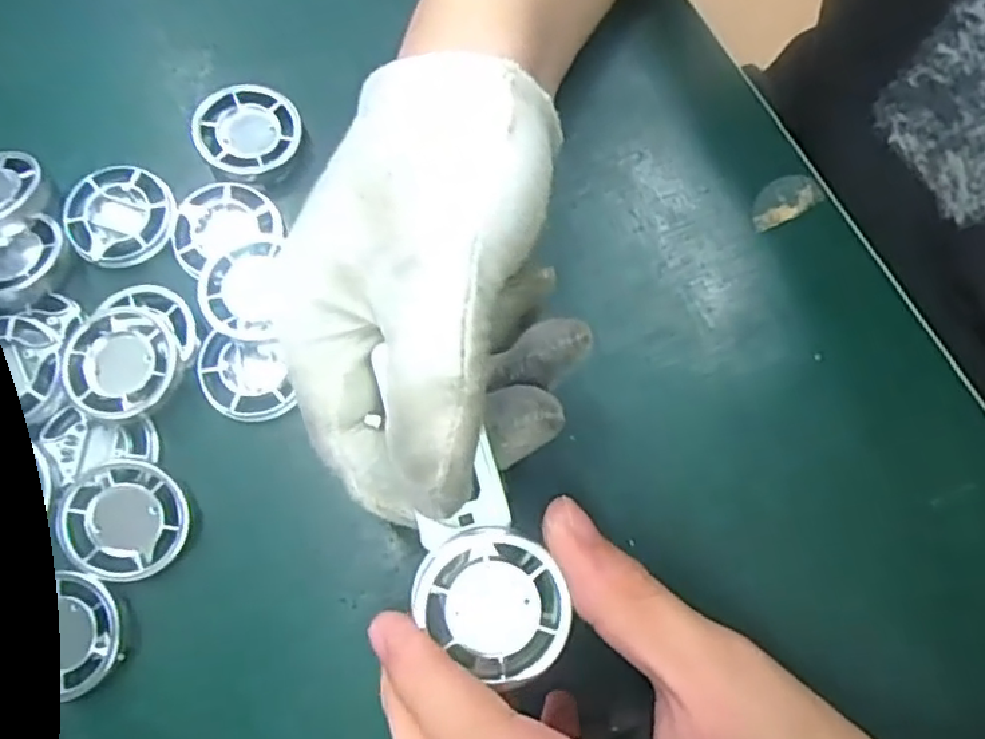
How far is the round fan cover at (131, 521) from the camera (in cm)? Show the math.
Opposite edges: (53, 523), (192, 523)
Physical size: about 4.5 cm
Size in pixels = 192 - 53 = 139 px
Focal length: about 790 px
Depth = focal length * physical size / size in pixels = 790 * 4.5 / 139 = 25.6 cm
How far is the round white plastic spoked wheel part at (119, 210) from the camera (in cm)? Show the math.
Opposite edges: (61, 215), (176, 215)
Physical size: about 4.2 cm
Size in pixels = 176 - 61 = 115 px
Depth = focal length * physical size / size in pixels = 790 * 4.2 / 115 = 28.9 cm
